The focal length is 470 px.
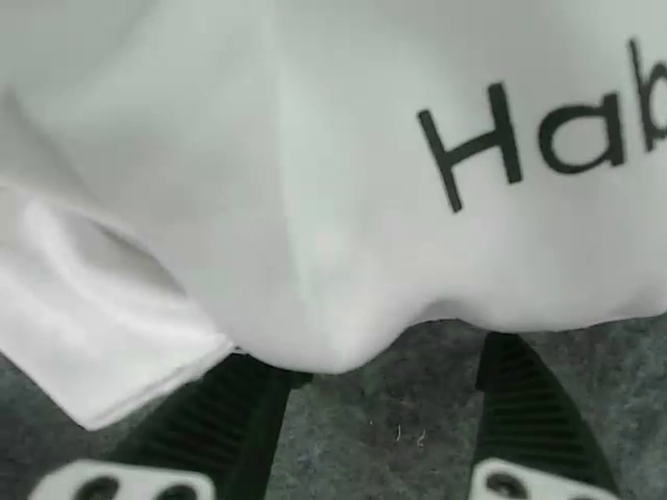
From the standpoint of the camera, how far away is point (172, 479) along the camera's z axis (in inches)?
2.90

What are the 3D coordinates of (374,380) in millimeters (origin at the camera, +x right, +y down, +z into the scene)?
(9, 39, 140)

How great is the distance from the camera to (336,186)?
86 mm

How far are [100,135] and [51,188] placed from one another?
1.5cm

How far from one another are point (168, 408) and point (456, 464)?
3.92 inches

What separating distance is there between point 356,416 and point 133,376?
0.065m

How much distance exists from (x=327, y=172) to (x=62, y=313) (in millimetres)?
74

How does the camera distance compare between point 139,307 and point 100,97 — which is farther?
point 139,307

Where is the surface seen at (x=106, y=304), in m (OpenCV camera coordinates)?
(-0.054, 0.012, 0.109)

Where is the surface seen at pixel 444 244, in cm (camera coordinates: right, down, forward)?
(2.0, -0.1, 9.1)

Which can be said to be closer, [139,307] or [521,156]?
[521,156]

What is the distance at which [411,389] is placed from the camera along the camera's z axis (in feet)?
0.463

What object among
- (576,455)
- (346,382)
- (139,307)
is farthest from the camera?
(346,382)

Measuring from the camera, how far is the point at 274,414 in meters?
0.103

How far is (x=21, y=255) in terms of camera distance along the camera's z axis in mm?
105

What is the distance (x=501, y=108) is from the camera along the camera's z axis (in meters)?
0.084

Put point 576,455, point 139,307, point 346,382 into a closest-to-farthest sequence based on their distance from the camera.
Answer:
1. point 576,455
2. point 139,307
3. point 346,382

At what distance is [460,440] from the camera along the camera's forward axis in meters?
0.147

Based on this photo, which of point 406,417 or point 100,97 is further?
point 406,417

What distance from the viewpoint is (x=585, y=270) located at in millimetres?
96

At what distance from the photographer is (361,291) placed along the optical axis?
92 millimetres

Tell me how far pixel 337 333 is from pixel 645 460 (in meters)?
0.127

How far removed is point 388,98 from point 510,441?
0.216ft
